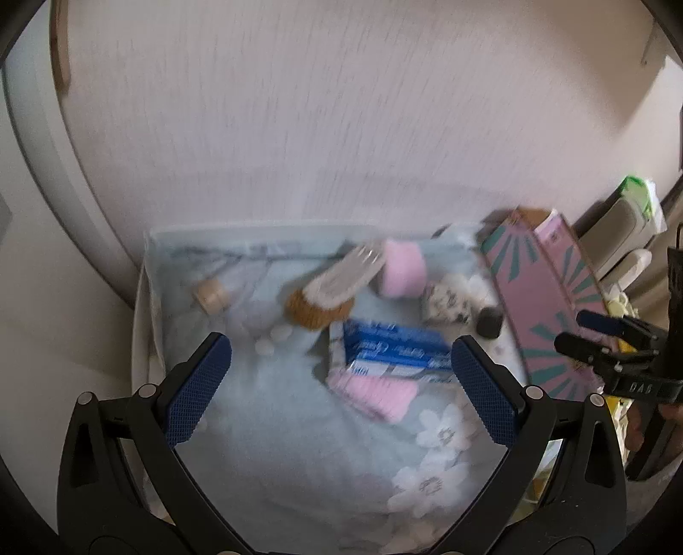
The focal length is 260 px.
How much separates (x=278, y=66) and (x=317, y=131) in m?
0.062

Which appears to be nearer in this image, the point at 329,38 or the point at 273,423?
the point at 329,38

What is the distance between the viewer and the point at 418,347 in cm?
22.1

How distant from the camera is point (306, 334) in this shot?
0.775 ft

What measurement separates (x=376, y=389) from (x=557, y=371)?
0.257m

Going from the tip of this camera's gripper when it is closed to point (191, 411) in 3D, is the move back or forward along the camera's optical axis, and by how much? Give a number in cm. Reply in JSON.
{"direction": "back", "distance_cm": 6.5}

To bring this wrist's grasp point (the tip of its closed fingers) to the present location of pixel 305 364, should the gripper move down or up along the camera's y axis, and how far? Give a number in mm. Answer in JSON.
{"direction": "down", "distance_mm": 56}

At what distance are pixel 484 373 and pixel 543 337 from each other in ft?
0.958

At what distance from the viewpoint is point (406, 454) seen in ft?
0.615

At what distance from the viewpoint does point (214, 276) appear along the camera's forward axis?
24.8cm

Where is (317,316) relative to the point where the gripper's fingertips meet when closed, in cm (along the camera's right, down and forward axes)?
(-2.5, 1.3, 10.0)

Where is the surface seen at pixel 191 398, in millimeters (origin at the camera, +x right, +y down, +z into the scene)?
(-51, 45, 68)

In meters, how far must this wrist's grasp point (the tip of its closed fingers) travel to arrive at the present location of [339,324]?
0.110

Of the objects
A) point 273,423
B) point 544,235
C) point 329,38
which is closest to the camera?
point 329,38

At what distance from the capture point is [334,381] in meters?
0.203

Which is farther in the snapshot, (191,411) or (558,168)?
(558,168)

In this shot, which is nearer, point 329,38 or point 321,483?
point 329,38

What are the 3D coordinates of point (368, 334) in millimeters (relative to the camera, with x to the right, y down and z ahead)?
(20, 62, 220)

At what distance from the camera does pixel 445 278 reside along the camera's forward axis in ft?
1.020

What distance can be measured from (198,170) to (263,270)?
0.125 metres

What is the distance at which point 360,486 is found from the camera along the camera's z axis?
16.5cm

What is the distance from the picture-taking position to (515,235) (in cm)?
30.8

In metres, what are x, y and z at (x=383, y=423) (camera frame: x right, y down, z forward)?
(0.034, 0.143, 0.201)

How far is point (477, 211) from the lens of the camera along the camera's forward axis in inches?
12.06

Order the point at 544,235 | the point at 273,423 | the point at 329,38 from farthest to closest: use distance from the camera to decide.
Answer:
the point at 544,235, the point at 273,423, the point at 329,38

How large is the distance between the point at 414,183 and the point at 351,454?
0.852ft

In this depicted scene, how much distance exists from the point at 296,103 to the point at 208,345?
158 millimetres
